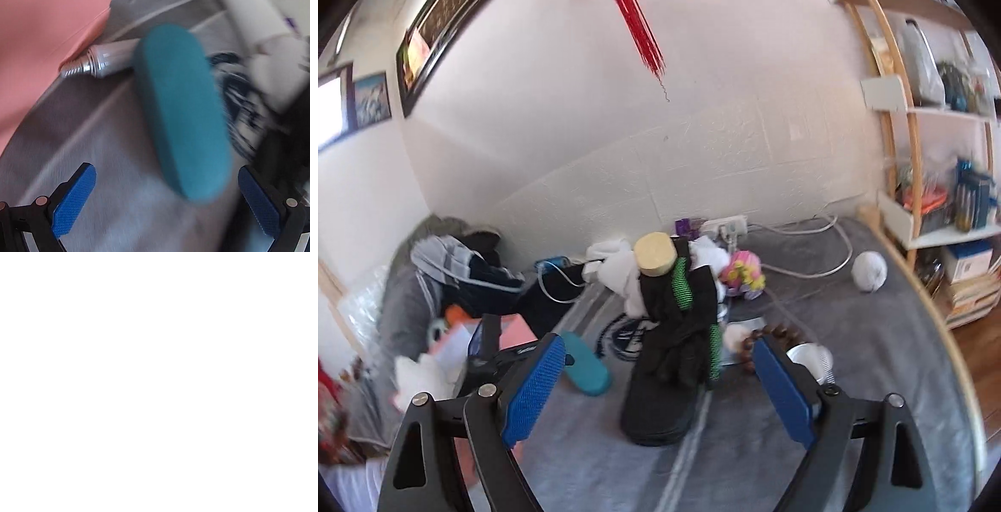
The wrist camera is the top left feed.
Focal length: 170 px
Distance of the silver-necked tube at [106, 59] from the lens?
(A) 5.5 inches
(B) 9.0 inches
(A)
Depth estimate for the teal oblong case at [181, 110], please.
(A) 9.9 inches
(B) 5.2 inches
(B)
Report the depth value at the spot at pixel [291, 169].
(A) 7.3 inches
(B) 3.7 inches
(A)
Judging from the image, how far is the grey blanket at [115, 221] from the silver-necked tube at [106, 59]?
(A) 5.8 inches
(B) 3.5 inches
(A)
Which is farther away in this picture, the spot at pixel [184, 178] or the spot at pixel [73, 19]?
(A) the spot at pixel [73, 19]
(B) the spot at pixel [184, 178]
(B)
From where this photo was taken, how far away is the spot at pixel [275, 43]?
(A) 8.0 inches
(B) 17.5 inches
(C) 38.4 inches
(A)
